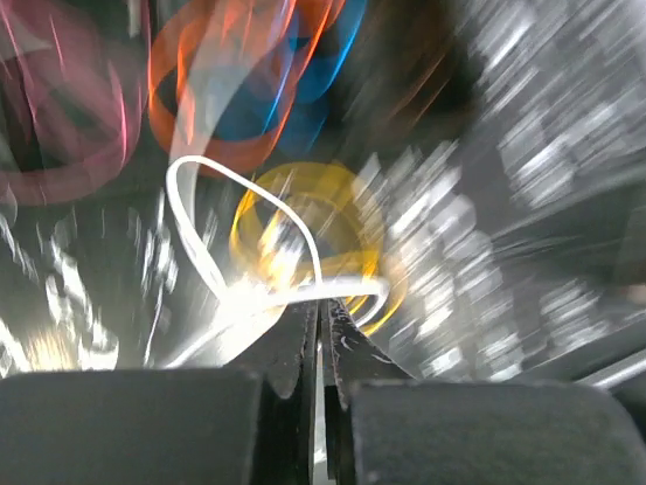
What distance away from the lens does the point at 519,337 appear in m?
0.441

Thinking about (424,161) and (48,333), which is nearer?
(48,333)

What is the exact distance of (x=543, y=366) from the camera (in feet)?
1.475

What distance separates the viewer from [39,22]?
0.328 metres

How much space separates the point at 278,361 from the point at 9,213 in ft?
1.030

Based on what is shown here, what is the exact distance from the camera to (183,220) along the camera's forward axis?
1.156 feet

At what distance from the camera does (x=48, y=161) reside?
1.066 ft

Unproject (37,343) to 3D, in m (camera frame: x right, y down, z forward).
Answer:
(-0.198, 0.070, 0.316)

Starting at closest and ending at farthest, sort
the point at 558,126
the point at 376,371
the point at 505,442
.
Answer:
the point at 505,442
the point at 376,371
the point at 558,126

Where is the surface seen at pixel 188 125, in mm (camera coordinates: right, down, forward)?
(-95, -83, 322)

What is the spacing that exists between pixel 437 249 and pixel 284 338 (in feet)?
1.117

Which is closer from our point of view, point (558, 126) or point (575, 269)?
point (575, 269)

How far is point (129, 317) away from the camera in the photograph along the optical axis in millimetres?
335

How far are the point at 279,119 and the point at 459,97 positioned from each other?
0.565 feet

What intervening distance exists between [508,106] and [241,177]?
28.6 cm

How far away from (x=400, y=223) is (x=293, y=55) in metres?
0.168

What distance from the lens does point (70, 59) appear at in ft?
1.095

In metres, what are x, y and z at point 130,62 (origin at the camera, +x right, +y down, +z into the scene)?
(-0.147, -0.137, 0.347)

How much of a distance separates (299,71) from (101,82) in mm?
149

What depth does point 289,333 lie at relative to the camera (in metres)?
0.102

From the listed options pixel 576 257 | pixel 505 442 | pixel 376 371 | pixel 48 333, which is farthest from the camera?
pixel 48 333

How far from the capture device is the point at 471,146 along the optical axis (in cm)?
44.0

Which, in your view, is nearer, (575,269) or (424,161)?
(575,269)
